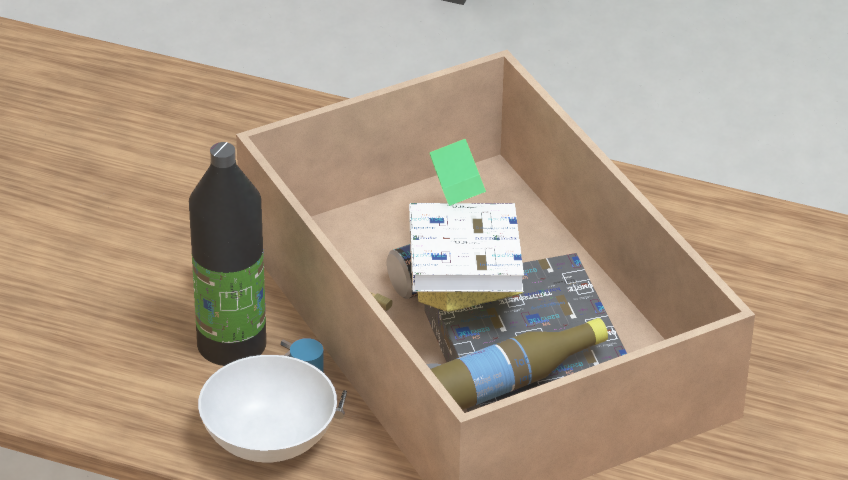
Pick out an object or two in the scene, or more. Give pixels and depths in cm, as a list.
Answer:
- book (465, 247): 339.3 cm
- bowl (267, 407): 336.9 cm

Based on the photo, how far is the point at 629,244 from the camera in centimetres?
348.5

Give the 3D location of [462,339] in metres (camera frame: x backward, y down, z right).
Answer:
(-3.392, 0.123, 0.048)

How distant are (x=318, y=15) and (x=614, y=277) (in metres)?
2.158

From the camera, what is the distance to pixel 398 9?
5619 mm

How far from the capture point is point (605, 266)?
3569 mm

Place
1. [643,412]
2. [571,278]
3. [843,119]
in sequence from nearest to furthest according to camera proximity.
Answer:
[643,412] < [571,278] < [843,119]

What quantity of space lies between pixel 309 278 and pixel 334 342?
0.087 meters

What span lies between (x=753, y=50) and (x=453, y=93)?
1.984 meters

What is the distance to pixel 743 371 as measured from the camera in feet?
10.888

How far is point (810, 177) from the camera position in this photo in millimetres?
5213

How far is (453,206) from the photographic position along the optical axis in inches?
137.60

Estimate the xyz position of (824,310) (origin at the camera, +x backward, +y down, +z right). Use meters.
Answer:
(-3.527, 0.091, 0.515)

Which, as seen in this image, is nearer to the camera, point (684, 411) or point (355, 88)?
point (684, 411)

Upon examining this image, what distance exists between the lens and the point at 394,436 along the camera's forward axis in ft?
10.922

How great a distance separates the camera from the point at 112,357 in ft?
11.302

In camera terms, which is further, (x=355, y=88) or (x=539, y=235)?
(x=355, y=88)

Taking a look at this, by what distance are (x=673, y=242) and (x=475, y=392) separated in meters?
0.322
